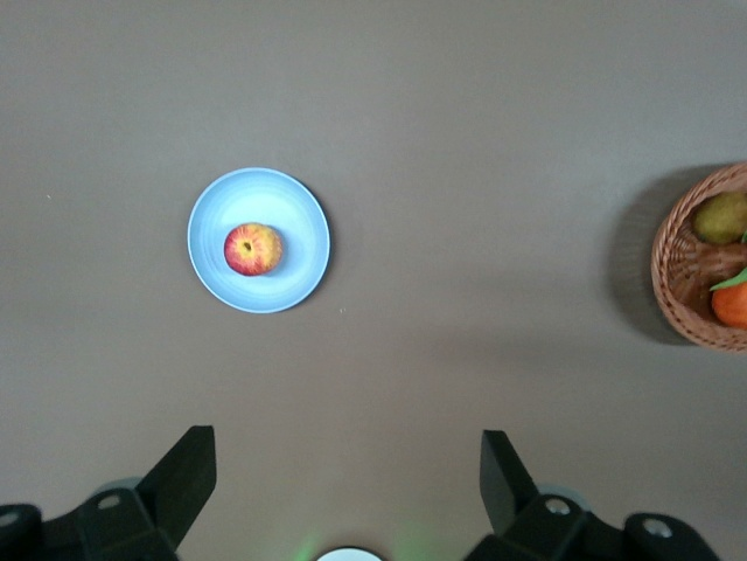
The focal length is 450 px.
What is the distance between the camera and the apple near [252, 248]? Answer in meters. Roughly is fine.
0.59 m
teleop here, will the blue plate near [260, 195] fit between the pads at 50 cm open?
yep
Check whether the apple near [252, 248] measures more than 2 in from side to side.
yep
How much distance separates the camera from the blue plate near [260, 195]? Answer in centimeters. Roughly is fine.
63 cm
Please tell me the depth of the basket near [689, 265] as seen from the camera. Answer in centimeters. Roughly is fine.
61 cm
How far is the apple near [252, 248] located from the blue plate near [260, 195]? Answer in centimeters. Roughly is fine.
9 cm
